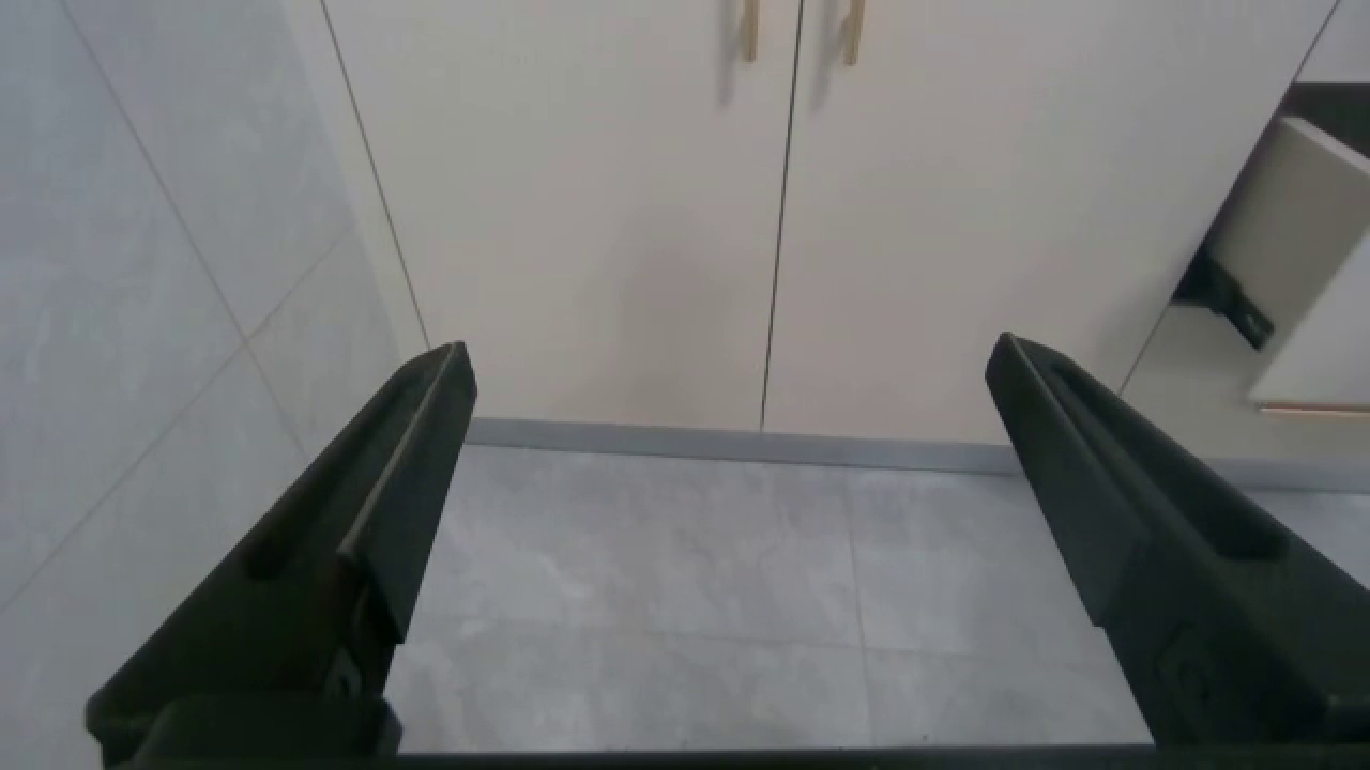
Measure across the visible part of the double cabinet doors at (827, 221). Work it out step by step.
Real size: about 79.5 cm
Edges: (394, 221), (1210, 221)
Apparent size = 1210 - 394 = 816 px
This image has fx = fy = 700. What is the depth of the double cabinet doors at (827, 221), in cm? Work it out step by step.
Depth = focal length * real size / apparent size = 700 * 79.5 / 816 = 68.2 cm
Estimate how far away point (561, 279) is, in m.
0.749
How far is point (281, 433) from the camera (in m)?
0.595
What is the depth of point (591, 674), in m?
0.776
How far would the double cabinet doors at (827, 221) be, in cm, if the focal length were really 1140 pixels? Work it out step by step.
Depth = focal length * real size / apparent size = 1140 * 79.5 / 816 = 111.1 cm
